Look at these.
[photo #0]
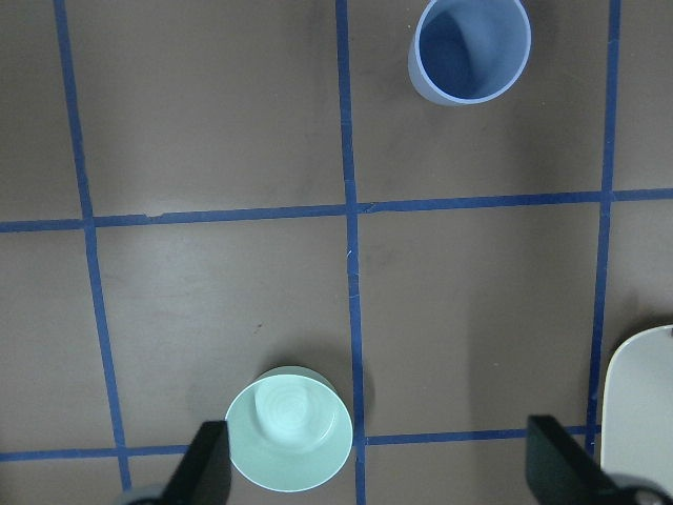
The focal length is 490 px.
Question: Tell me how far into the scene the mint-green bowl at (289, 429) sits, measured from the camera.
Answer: Estimated at 492 millimeters.

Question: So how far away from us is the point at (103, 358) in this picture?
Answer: Around 480 millimeters.

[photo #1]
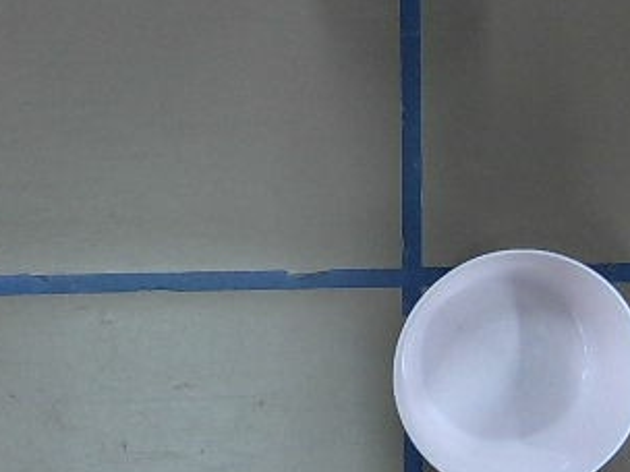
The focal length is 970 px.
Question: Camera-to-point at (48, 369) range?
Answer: Around 503 millimeters.

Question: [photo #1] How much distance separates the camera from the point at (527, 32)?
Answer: The depth is 484 millimeters.

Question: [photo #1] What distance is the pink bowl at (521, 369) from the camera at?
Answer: I'd say 492 millimeters.

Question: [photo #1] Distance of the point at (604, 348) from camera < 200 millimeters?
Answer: nope

